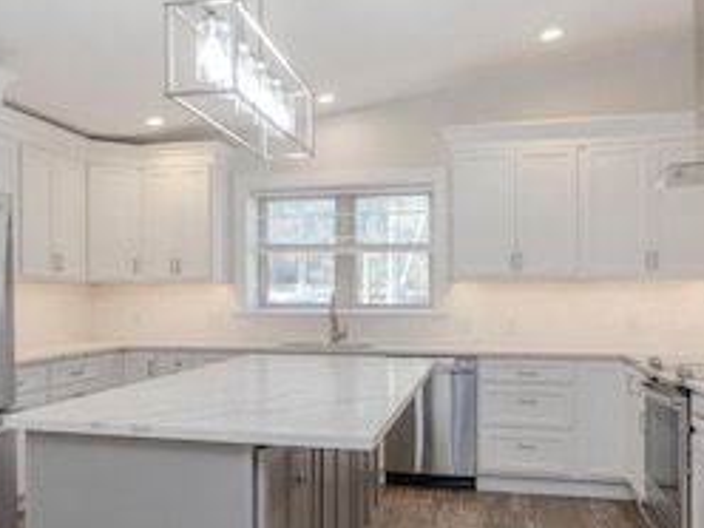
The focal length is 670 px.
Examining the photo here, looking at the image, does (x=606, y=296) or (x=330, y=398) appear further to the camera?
(x=606, y=296)

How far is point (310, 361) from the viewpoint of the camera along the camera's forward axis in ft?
10.1

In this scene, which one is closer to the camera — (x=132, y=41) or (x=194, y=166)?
(x=132, y=41)

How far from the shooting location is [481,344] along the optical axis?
4.80 m

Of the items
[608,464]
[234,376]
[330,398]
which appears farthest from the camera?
[608,464]

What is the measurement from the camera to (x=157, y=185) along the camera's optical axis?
4965 mm

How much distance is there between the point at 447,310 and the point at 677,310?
153 cm

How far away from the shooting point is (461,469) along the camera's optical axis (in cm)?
430

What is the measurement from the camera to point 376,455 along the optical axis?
3.31 meters

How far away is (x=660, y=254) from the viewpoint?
4429 millimetres

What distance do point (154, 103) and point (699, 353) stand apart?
3.92 metres

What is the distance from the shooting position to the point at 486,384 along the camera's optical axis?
430 centimetres

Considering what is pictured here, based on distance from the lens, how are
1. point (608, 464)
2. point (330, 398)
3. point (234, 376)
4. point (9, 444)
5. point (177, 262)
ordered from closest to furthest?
point (330, 398)
point (234, 376)
point (9, 444)
point (608, 464)
point (177, 262)

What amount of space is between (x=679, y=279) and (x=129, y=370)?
3772mm

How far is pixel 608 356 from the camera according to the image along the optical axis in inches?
167

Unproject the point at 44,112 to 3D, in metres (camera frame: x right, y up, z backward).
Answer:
(-2.04, 0.99, -4.40)

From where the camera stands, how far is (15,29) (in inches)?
125

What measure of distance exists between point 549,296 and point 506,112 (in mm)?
1347

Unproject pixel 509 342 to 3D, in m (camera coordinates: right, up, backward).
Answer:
(1.11, -0.57, -4.83)

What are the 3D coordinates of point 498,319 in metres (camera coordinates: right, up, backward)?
(1.04, -0.42, -4.92)

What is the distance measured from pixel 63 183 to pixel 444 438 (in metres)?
3.05

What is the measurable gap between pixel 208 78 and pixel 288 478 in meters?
1.15

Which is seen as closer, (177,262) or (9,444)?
(9,444)
